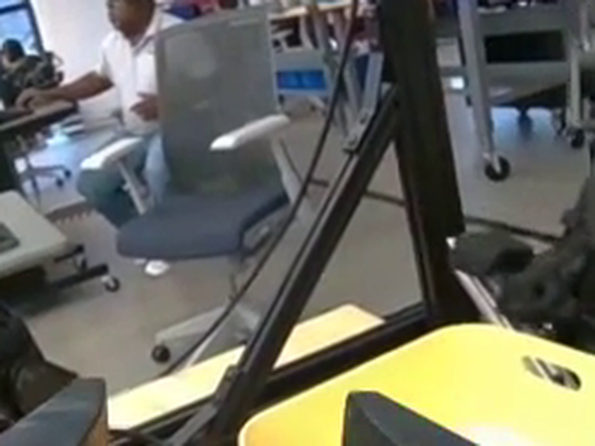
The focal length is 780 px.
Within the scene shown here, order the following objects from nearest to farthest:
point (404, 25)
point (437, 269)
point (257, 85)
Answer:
point (404, 25)
point (437, 269)
point (257, 85)

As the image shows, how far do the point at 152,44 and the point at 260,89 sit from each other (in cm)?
40.2

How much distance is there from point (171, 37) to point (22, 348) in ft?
7.190

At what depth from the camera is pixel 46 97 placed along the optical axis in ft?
12.709

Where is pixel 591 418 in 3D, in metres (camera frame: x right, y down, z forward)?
(0.171, 0.117, 0.481)

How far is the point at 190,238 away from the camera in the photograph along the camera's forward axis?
7.744 feet

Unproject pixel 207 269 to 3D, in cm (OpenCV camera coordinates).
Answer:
(-40.8, 21.0, 344.3)

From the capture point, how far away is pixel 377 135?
61.4cm

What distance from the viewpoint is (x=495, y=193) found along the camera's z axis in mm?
3590

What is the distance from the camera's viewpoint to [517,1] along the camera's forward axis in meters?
4.076

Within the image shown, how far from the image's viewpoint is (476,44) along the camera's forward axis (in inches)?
152.08

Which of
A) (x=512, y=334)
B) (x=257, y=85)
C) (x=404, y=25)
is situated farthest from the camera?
(x=257, y=85)

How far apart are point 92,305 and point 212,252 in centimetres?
121.6

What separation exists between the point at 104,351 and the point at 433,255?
7.854ft

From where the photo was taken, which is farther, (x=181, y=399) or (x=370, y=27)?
(x=181, y=399)

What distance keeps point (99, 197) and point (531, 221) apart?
5.425ft

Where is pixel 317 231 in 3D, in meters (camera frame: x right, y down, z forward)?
(0.013, 0.007, 0.608)

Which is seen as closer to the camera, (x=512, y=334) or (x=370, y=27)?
(x=512, y=334)

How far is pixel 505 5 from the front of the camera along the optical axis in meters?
4.065

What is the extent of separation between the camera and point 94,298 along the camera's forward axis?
341.8cm

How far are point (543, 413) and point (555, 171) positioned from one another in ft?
10.991

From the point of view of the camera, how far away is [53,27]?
5.164 m

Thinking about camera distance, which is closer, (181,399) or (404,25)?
(404,25)
